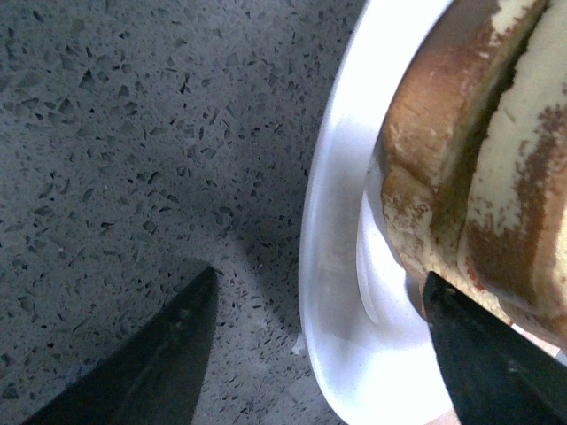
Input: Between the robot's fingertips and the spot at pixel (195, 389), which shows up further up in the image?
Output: the robot's fingertips
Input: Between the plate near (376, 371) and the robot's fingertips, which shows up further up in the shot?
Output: the robot's fingertips
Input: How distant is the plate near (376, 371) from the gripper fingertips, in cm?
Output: 4.3
